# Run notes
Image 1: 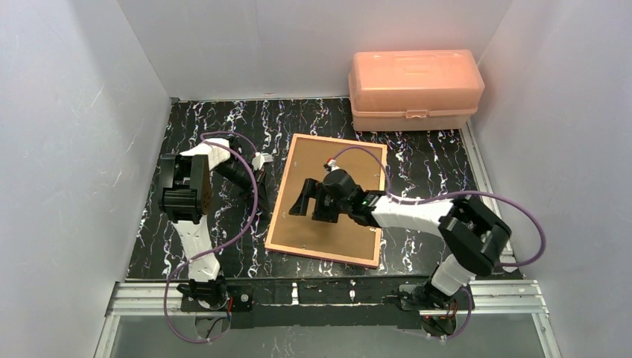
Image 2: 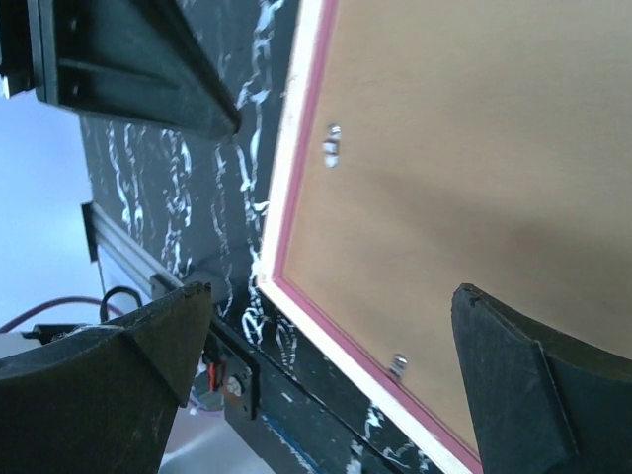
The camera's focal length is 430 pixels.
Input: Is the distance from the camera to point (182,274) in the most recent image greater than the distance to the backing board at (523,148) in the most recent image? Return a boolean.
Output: True
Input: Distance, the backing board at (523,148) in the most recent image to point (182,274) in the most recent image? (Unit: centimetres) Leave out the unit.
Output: 36
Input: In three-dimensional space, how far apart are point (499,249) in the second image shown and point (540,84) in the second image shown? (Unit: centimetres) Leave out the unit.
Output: 6
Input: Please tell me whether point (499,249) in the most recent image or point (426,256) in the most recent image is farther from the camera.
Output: point (426,256) in the most recent image
